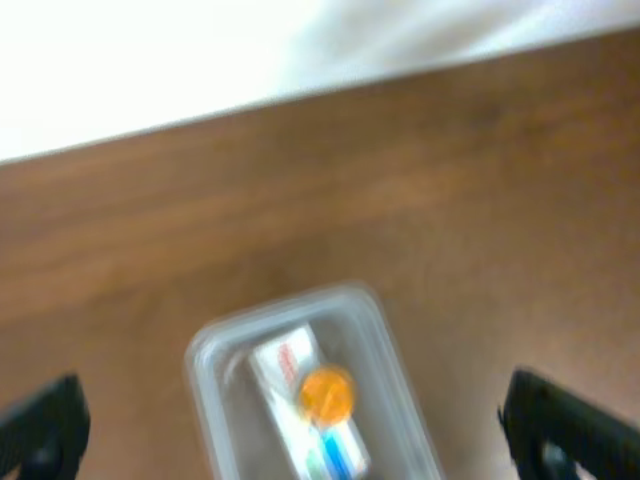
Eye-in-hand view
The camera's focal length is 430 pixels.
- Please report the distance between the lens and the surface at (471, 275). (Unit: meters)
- About 0.42 meters
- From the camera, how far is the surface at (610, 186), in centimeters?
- About 48 centimeters
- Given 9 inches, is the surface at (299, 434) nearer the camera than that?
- Nope
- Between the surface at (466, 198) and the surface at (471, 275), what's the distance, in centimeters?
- About 8 centimeters
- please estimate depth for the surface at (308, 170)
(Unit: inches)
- About 17 inches
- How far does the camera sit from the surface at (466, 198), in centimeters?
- About 45 centimeters
